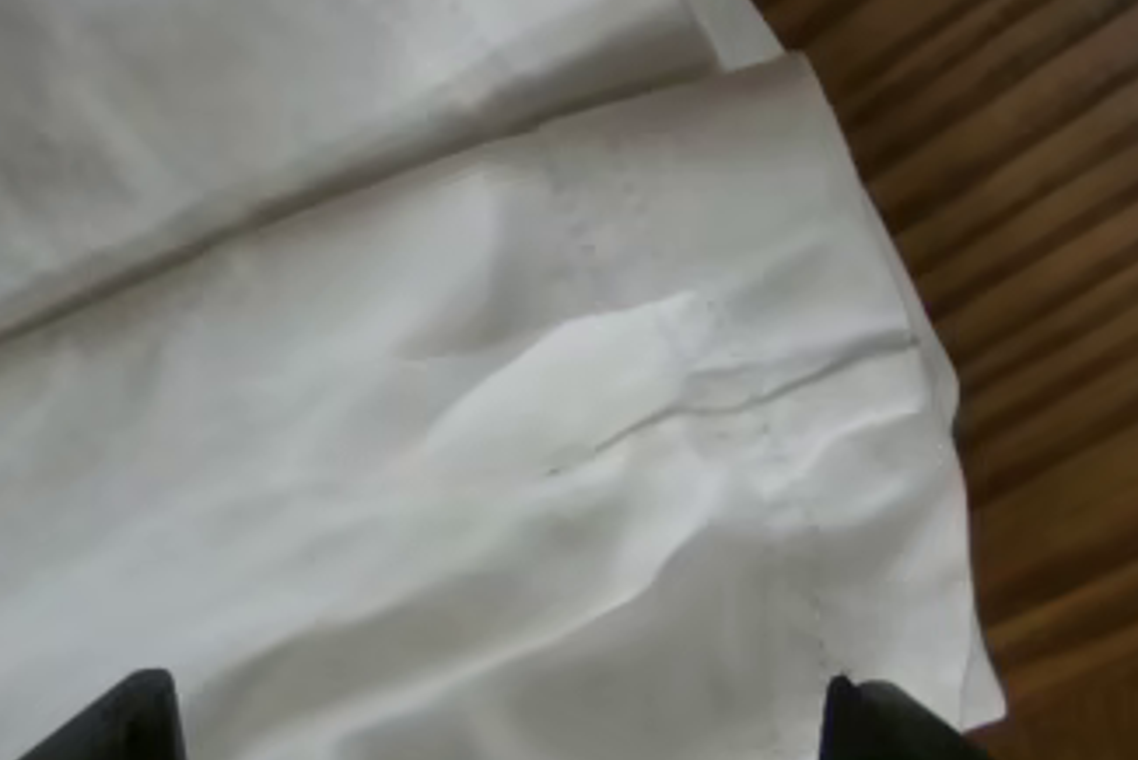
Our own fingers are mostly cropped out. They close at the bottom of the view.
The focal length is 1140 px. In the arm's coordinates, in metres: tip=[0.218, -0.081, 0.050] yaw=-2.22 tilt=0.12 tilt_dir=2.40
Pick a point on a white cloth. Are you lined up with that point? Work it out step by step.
White cloth: at (463, 467)
Where the gripper would land: (535, 362)
Error right in the image ≈ -0.010 m
Error up in the image ≈ -0.018 m
Image right, in the arm's axes = (cos(yaw), sin(yaw)) = (cos(-2.22), sin(-2.22)) = (-0.605, -0.797)
Image up, in the arm's axes = (-sin(yaw), cos(yaw)) = (0.797, -0.605)
Move = error right × image right + error up × image up = -0.010 × (-0.605, -0.797) + (-0.018) × (0.797, -0.605) = (-0.008, 0.019) m
New position = tip + move = (0.218, -0.081) + (-0.008, 0.019) = (0.210, -0.062) m
Distance to move = √((-0.008)² + 0.019²) = 0.021 m
Lined up (within 0.02 m)? 0.021 ≥ 0.02, so no
